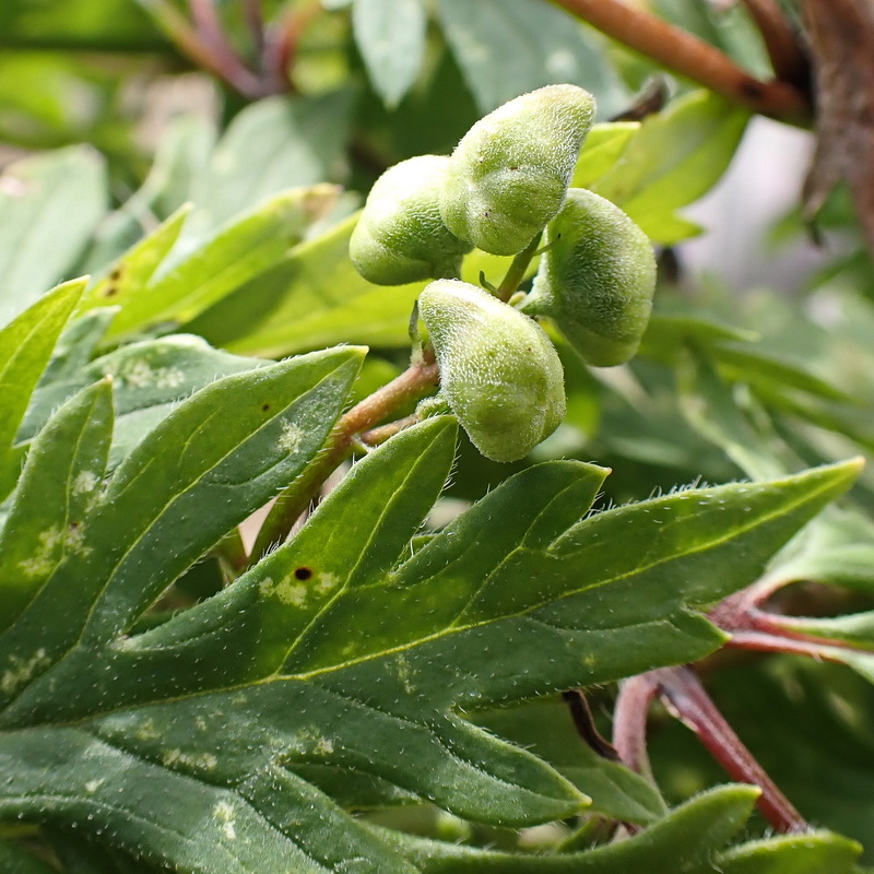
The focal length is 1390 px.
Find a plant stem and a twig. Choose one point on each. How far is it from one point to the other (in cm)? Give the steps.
Plant stem: pixel (343, 447), depth ≈ 7.2 cm
Twig: pixel (724, 744), depth ≈ 8.1 cm
Offset across the image ≈ 2.8 cm
Depth offset = 8.1 - 7.2 = 0.9 cm
Total distance = √(offset across the image² + depth offset²) = √(2.8² + 0.9²) = 2.9 cm
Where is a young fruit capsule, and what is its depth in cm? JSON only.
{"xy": [493, 369], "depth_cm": 6.3}
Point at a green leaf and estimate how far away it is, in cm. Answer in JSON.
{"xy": [205, 262], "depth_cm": 9.0}
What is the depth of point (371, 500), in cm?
6.8
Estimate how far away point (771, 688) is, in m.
0.123
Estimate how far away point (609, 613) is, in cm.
6.7
